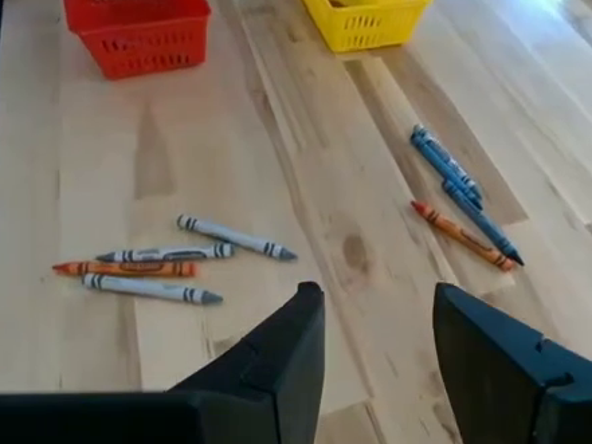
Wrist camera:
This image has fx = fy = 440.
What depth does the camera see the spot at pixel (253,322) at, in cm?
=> about 29.2 cm
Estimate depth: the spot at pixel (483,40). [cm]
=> about 48.3 cm
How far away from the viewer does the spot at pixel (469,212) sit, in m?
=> about 0.342 m
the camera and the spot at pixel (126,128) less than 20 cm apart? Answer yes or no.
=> no
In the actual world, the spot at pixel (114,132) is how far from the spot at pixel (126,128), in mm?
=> about 10 mm
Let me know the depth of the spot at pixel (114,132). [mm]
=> about 385 mm
